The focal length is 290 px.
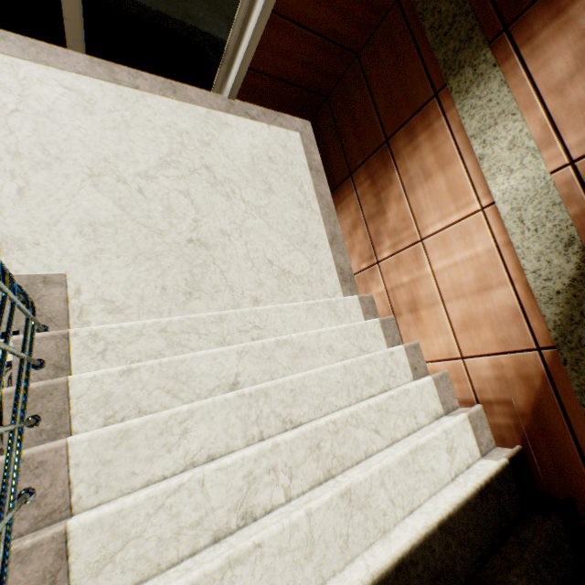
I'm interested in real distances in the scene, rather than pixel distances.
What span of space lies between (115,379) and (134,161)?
5.61 feet

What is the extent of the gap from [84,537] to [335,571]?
40.5 inches

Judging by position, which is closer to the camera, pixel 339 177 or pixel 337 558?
pixel 337 558

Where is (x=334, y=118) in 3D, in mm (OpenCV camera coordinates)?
(460, -1927, 3236)

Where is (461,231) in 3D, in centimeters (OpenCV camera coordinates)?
(127, -46, 221)

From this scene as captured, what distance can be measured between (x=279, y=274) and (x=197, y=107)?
1.78 meters

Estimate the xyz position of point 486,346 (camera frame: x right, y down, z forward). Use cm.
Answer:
(141, 39, 212)

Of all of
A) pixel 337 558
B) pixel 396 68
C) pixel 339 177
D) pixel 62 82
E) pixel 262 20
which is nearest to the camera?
pixel 337 558

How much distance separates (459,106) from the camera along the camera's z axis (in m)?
2.12

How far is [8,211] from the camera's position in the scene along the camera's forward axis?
180cm

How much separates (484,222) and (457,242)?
0.74ft

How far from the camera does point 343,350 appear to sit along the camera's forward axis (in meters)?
2.34

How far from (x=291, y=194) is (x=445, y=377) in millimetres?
2231

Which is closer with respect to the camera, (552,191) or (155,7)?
(552,191)

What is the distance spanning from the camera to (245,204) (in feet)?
8.93

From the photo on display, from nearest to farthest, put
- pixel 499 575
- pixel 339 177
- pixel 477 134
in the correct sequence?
1. pixel 499 575
2. pixel 477 134
3. pixel 339 177

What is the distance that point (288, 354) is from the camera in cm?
209

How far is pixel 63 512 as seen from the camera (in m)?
1.17

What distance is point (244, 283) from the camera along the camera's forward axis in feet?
8.11

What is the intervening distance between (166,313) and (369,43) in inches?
121

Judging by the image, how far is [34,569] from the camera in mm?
971

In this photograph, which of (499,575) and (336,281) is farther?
(336,281)

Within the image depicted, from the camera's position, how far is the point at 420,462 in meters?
1.72
